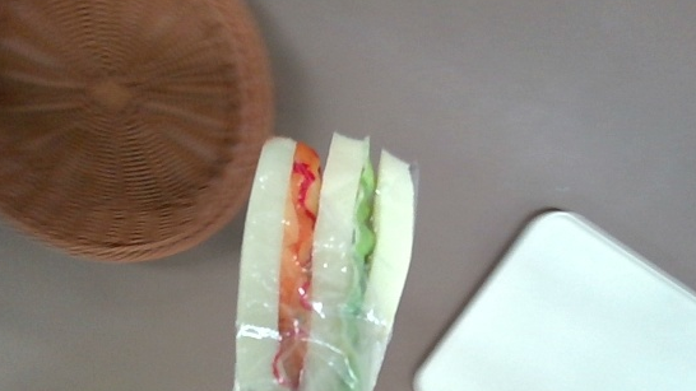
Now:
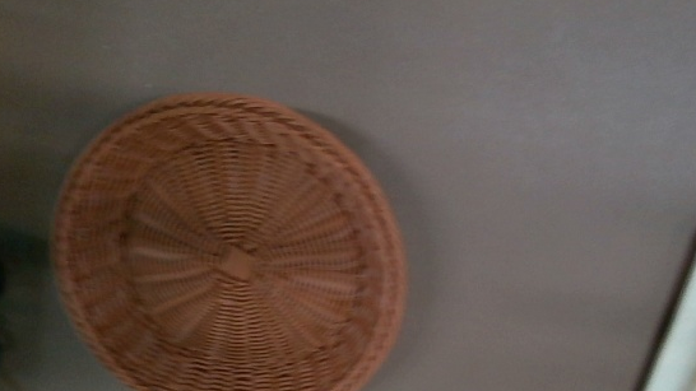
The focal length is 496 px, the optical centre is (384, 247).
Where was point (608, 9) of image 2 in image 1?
out of view
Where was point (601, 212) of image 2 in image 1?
[454, 171]
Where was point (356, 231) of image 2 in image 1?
[230, 103]
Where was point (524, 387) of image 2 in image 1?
hidden
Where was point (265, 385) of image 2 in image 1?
[96, 221]
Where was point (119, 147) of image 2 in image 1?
out of view
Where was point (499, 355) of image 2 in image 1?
hidden
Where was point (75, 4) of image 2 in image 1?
out of view
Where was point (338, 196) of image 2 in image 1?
[223, 63]
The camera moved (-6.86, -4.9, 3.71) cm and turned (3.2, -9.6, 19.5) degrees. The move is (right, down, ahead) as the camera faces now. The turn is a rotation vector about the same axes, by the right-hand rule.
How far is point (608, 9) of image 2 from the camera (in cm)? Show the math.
Same point in image 1: out of view, so can't triangulate
Estimated depth ≈ 38.7 cm
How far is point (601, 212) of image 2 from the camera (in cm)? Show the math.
Same point in image 1: (454, 171)
Lens distortion: small
Corrected for the turn = (454, 171) rotated by (-3.2, 9.6, -19.5) degrees = (513, 163)
Parallax in x = 513 − 601 = -88 px
Pixels from centre = 513 − 384 = 129 px
Depth = (focal length × move right − pixels from centre × move ahead) ÷ parallax = (496 × (-6.86) − 129 × 3.71) ÷ (-88) = (-3402.56 − 478.59) ÷ (-88) = -3881.15 ÷ (-88) = 44.1 cm
